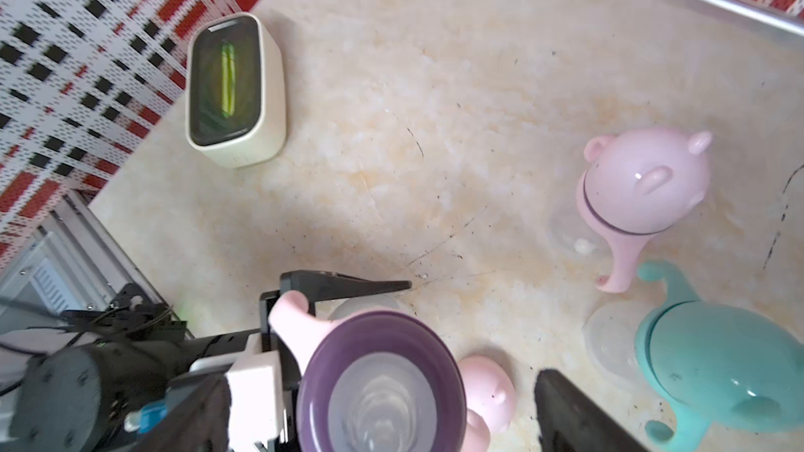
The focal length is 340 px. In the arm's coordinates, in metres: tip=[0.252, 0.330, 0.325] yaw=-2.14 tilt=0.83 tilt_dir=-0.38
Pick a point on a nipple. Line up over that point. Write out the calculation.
Nipple: pixel (381, 411)
Going straight down, the gripper lands at: (395, 391)
Offset right in the picture ≈ -0.006 m
Offset up in the picture ≈ -0.006 m
Picture right, in the arm's axes = (cos(yaw), sin(yaw)) = (cos(-2.14), sin(-2.14)) = (-0.539, -0.842)
Picture up, in the arm's axes = (-sin(yaw), cos(yaw)) = (0.842, -0.539)
Move = offset right × picture right + offset up × picture up = -0.006 × (-0.539, -0.842) + (-0.006) × (0.842, -0.539) = (-0.002, 0.008) m
New position = tip + move = (0.252, 0.330) + (-0.002, 0.008) = (0.250, 0.338) m
Distance to move = √((-0.002)² + 0.008²) = 0.008 m
Lined up before the move (within 0.02 m)? 0.008 < 0.02, so yes
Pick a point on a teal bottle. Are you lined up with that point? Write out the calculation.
Teal bottle: pixel (726, 373)
Going straight down, the gripper lands at: (395, 391)
Offset right in the picture ≈ 0.169 m
Offset up in the picture ≈ 0.001 m
Picture right, in the arm's axes = (cos(yaw), sin(yaw)) = (cos(-2.14), sin(-2.14)) = (-0.539, -0.842)
Picture up, in the arm's axes = (-sin(yaw), cos(yaw)) = (0.842, -0.539)
Move = offset right × picture right + offset up × picture up = 0.169 × (-0.539, -0.842) + 0.001 × (0.842, -0.539) = (-0.090, -0.143) m
New position = tip + move = (0.252, 0.330) + (-0.090, -0.143) = (0.162, 0.187) m
Distance to move = √((-0.090)² + (-0.143)²) = 0.169 m
Lined up (within 0.02 m)? 0.169 ≥ 0.02, so no
